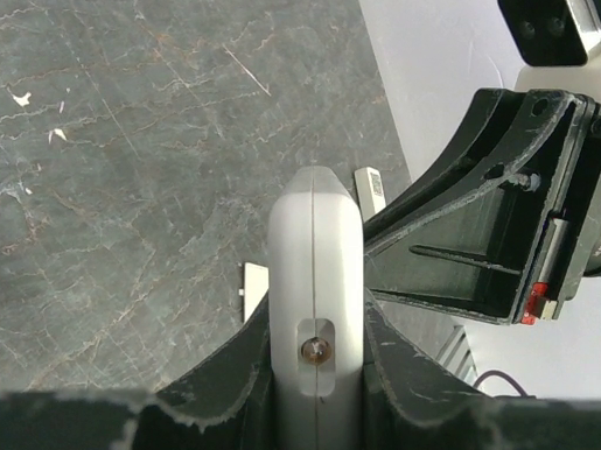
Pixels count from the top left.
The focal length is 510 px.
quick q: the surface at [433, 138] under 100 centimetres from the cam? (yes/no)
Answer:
yes
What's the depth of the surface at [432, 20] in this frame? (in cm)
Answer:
77.3 centimetres
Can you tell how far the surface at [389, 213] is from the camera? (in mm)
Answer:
219 millimetres
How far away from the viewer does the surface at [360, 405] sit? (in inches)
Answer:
3.6 inches
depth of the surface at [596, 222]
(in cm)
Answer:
20.4 centimetres
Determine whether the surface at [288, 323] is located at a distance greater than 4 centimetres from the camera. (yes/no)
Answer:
yes
